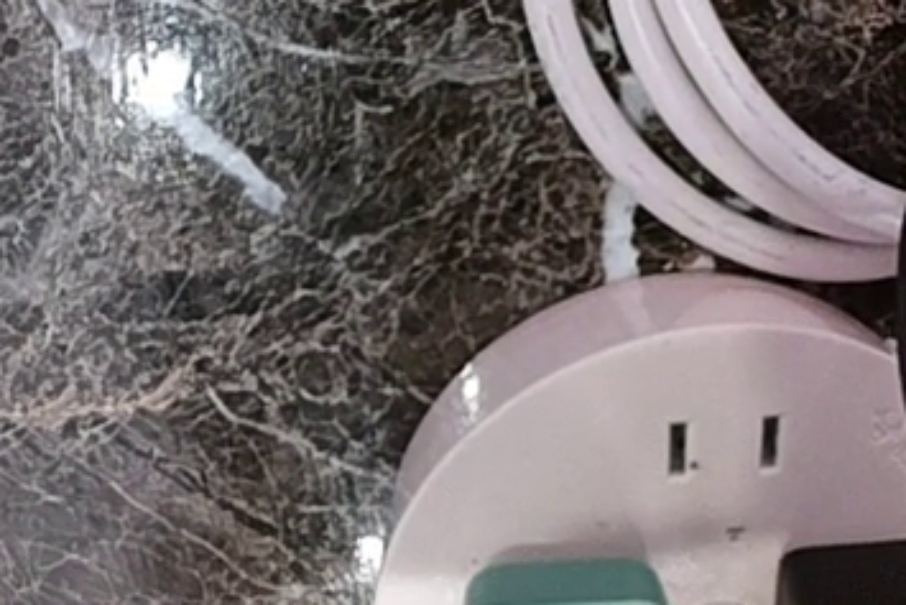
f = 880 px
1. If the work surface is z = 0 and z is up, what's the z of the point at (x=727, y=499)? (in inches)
1.2
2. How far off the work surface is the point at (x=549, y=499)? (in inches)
1.2
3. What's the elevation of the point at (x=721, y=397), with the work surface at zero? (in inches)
1.2
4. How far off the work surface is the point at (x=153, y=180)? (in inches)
0.0
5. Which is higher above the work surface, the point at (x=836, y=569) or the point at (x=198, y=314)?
point at (x=836, y=569)
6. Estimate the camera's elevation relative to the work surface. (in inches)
5.2
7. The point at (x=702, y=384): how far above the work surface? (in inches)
1.2
